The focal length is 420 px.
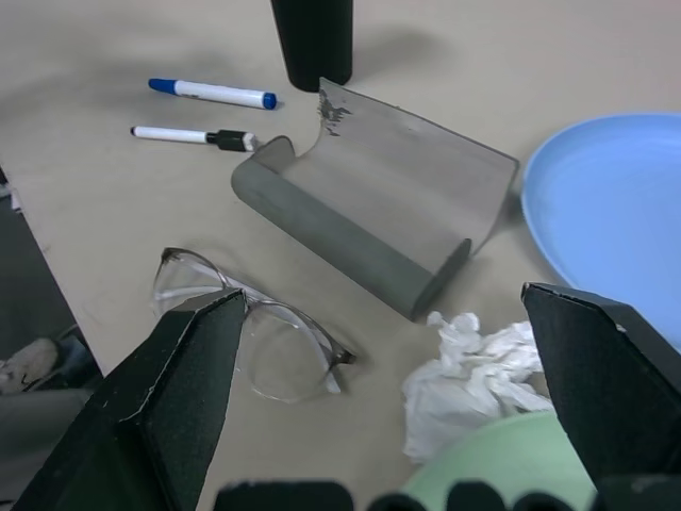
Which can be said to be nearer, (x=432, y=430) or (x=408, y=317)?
(x=432, y=430)

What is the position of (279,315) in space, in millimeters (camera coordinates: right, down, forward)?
(-31, 33, 229)

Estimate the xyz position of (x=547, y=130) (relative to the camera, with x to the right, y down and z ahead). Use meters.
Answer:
(0.154, -0.091, 0.303)

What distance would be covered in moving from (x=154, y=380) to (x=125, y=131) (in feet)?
1.11

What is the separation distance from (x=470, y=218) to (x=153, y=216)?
0.685ft

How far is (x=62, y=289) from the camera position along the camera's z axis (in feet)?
0.84

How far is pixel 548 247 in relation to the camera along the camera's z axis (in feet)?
0.77

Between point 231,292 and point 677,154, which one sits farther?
point 677,154

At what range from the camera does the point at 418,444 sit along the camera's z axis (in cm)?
18.3

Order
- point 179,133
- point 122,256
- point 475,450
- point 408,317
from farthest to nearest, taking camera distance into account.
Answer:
point 179,133
point 122,256
point 408,317
point 475,450

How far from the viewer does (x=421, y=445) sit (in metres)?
0.18

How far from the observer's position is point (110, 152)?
1.078 feet

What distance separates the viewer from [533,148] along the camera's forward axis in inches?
11.56

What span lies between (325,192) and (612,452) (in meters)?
0.24

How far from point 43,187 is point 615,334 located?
36.8 centimetres

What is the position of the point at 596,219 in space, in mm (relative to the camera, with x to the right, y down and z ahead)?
(158, -22, 251)

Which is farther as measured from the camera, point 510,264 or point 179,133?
point 179,133

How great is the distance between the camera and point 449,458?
176 mm

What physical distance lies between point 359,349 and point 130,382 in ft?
0.53

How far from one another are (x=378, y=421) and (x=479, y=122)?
226 mm

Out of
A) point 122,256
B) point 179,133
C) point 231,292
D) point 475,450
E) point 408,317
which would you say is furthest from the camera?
point 179,133

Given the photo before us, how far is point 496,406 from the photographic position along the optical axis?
189 millimetres

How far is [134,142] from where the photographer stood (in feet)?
1.09
